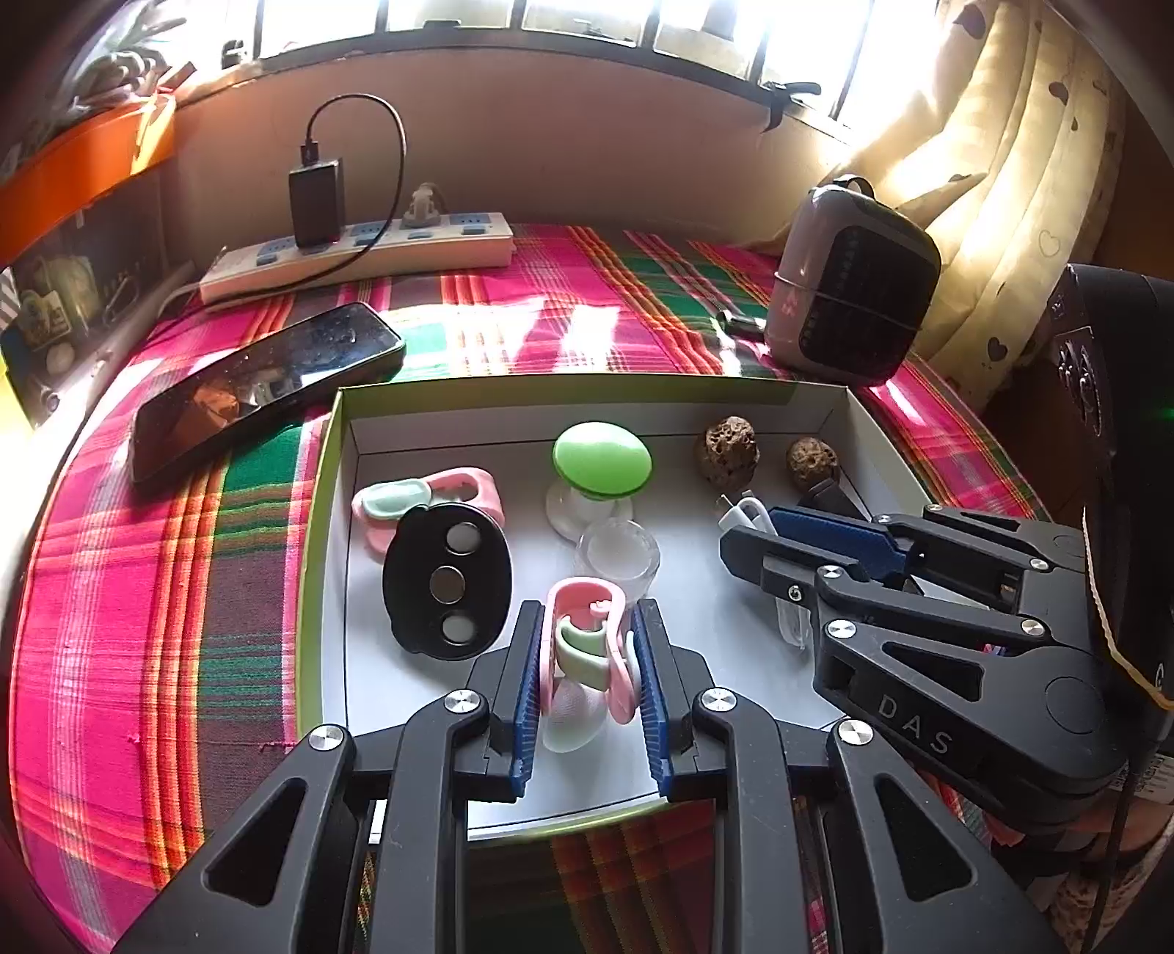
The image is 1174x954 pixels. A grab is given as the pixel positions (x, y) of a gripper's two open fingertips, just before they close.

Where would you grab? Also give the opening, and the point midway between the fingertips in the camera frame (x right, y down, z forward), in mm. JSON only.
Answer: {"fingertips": [[658, 471], [770, 470]], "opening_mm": 57, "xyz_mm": [57, -12, 191]}

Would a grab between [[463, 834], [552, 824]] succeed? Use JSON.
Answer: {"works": false, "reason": "finger_hits_object"}

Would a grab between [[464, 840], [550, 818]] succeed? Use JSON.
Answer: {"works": false, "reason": "finger_hits_object"}

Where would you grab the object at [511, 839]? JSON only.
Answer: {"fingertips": [[547, 777], [569, 865]]}

